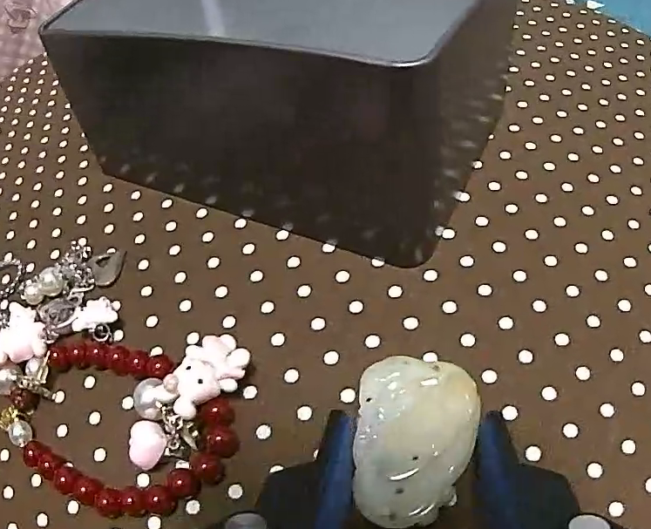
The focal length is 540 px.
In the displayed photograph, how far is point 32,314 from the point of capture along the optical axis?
0.159 metres

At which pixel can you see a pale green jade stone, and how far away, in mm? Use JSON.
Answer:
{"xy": [412, 437], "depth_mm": 105}

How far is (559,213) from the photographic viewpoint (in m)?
0.163

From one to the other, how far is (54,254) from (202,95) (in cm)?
9.1

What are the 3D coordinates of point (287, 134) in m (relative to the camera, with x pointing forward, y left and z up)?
(0.138, 0.011, 0.034)

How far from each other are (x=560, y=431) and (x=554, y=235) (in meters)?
0.065

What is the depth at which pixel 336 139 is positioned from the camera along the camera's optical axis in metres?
0.131

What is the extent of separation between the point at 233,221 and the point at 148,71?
0.191ft

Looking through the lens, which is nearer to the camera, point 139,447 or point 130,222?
point 139,447

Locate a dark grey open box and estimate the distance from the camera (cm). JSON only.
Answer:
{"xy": [284, 76], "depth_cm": 12.3}

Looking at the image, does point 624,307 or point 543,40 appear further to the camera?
point 543,40

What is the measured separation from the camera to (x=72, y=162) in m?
0.217

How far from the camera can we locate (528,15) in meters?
0.248

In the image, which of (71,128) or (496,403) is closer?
(496,403)

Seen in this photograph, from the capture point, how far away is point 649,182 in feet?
0.546

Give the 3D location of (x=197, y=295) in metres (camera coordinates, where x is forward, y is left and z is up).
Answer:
(0.163, 0.040, -0.009)

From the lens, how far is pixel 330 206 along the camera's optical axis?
153mm

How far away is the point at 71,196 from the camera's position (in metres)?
0.203

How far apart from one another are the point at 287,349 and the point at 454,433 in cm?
5.6
